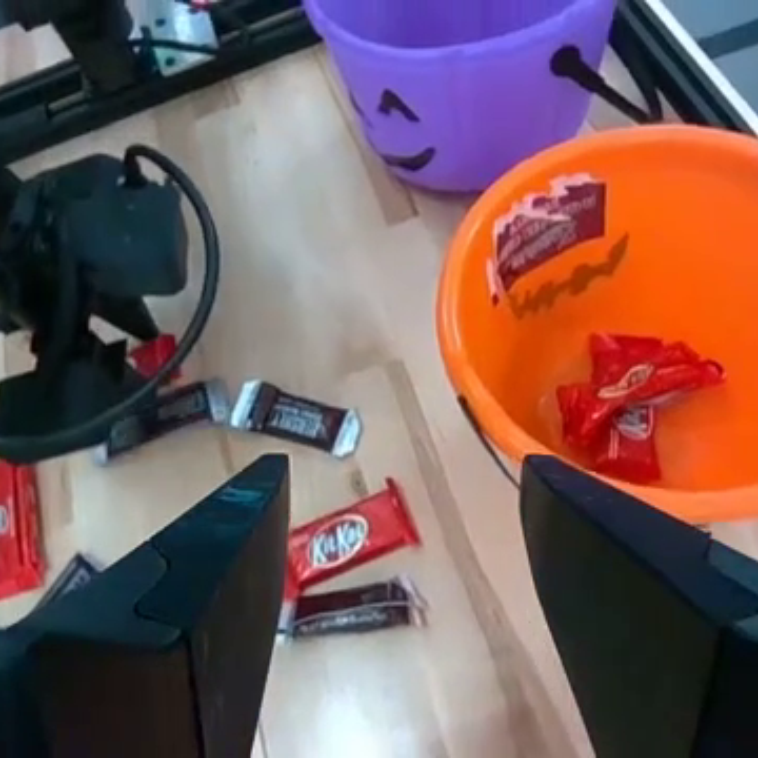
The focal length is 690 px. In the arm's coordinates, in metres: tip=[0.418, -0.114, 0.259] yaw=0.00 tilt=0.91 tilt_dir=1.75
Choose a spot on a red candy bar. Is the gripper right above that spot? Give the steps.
Red candy bar: at (11, 512)
Spot straight below the gripper: (497, 680)
Gap right in the image ~ -0.278 m
Gap up in the image ~ 0.096 m
Image right, in the arm's axes = (cos(yaw), sin(yaw)) = (cos(0.00), sin(0.00)) = (1.000, 0.000)
Image up, in the arm's axes = (-sin(yaw), cos(yaw)) = (0.000, 1.000)
Move = gap right * image right + gap up * image up = -0.278 * (1.000, 0.000) + 0.096 * (0.000, 1.000) = (-0.278, 0.096) m
New position = tip + move = (0.418, -0.114) + (-0.278, 0.096) = (0.140, -0.018) m
Distance to move = sqrt((-0.278)**2 + 0.096**2) = 0.294 m
Lined up (within 0.02 m)? 0.294 >= 0.02, so no
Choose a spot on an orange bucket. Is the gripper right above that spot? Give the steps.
Orange bucket: at (670, 232)
Spot straight below the gripper: (497, 680)
Gap right in the image ~ 0.102 m
Gap up in the image ~ 0.181 m
Image right, in the arm's axes = (cos(yaw), sin(yaw)) = (cos(0.00), sin(0.00)) = (1.000, 0.000)
Image up, in the arm's axes = (-sin(yaw), cos(yaw)) = (0.000, 1.000)
Move = gap right * image right + gap up * image up = 0.102 * (1.000, 0.000) + 0.181 * (0.000, 1.000) = (0.102, 0.181) m
New position = tip + move = (0.418, -0.114) + (0.102, 0.181) = (0.520, 0.067) m
Distance to move = sqrt(0.102**2 + 0.181**2) = 0.208 m
Lined up (within 0.02 m)? 0.208 >= 0.02, so no
